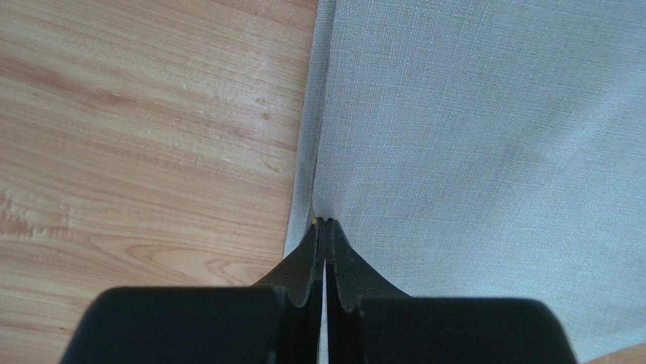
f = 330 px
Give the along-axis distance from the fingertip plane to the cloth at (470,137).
About 2.8 centimeters, forward only.
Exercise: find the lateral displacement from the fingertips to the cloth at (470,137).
From here, 6.3 centimeters right.
